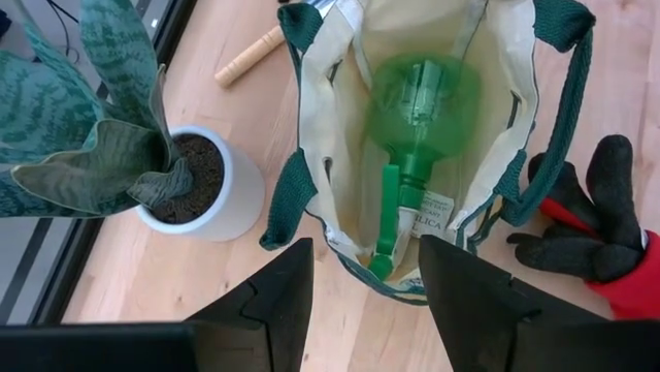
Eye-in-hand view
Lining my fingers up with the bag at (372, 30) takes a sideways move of 1.8 centimetres to the right.
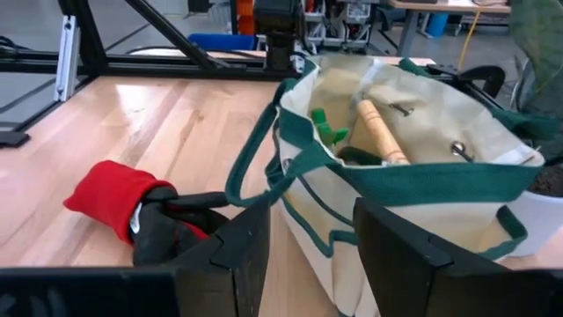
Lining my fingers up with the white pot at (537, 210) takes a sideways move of 20.1 centimetres to the right.
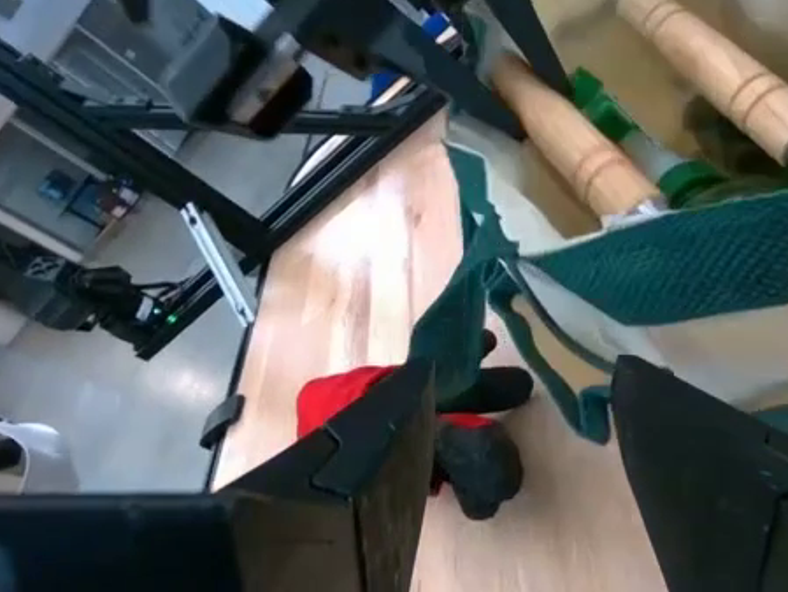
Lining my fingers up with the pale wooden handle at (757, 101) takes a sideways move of 7.2 centimetres to the right.
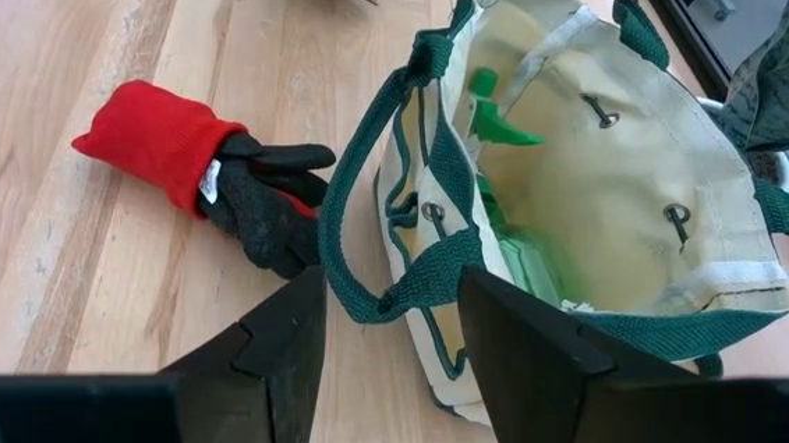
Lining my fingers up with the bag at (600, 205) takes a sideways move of 12.7 centimetres to the right.
